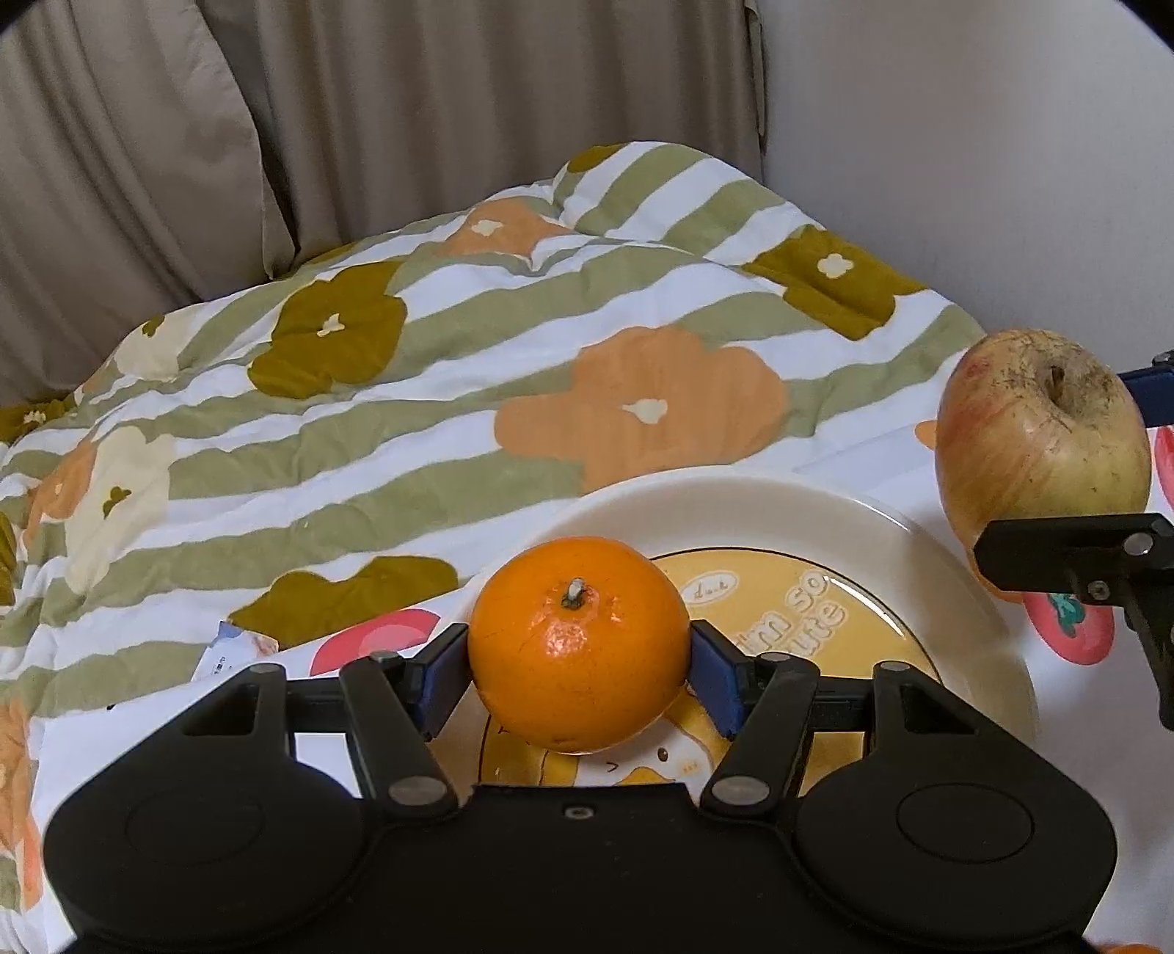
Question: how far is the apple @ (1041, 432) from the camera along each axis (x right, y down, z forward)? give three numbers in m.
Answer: (0.107, -0.018, 0.092)

